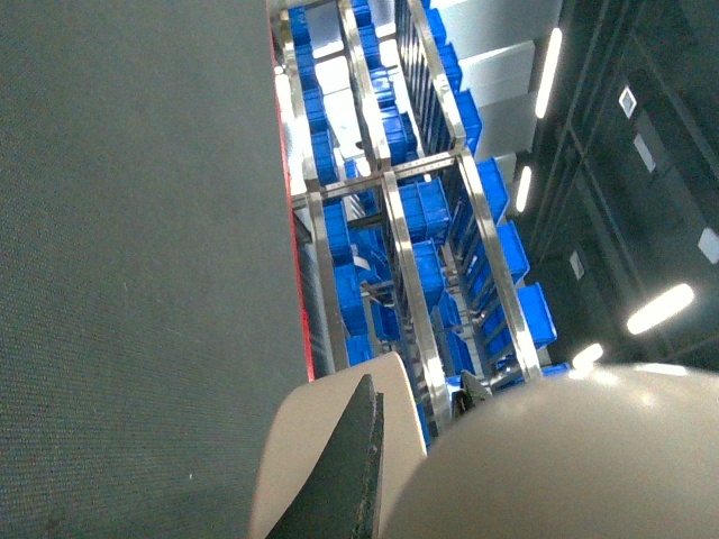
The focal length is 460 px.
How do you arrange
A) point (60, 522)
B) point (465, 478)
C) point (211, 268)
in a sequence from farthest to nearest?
1. point (211, 268)
2. point (60, 522)
3. point (465, 478)

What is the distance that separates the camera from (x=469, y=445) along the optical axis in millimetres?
70

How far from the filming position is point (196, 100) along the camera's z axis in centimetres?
49.6

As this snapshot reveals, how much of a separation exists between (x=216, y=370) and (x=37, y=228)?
0.635 feet

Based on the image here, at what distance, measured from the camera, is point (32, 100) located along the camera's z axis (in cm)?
25.6

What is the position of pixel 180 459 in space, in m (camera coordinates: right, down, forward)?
(-0.134, 0.127, 0.315)

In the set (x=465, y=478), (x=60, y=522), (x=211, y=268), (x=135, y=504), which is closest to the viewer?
(x=465, y=478)

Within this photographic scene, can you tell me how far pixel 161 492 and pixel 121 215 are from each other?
18.9cm

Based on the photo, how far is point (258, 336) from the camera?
52.0cm

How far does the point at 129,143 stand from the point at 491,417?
361 millimetres

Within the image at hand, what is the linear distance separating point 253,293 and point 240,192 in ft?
0.445

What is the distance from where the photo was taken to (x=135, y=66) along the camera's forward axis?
37.8 centimetres

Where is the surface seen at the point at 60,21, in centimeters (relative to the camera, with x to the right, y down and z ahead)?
(-20.5, -17.2, 29.6)

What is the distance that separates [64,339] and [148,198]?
0.147 m

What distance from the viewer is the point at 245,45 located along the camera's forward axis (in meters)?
0.745

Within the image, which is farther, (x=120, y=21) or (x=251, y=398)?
(x=251, y=398)

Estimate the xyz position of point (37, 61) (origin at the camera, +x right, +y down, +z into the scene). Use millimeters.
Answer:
(-199, -132, 268)

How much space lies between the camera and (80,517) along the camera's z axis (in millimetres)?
227

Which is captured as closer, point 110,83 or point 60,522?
point 60,522

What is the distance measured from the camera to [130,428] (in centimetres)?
27.4

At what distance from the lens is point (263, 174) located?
686 millimetres

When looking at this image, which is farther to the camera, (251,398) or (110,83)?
(251,398)

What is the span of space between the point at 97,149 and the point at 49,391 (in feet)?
0.544
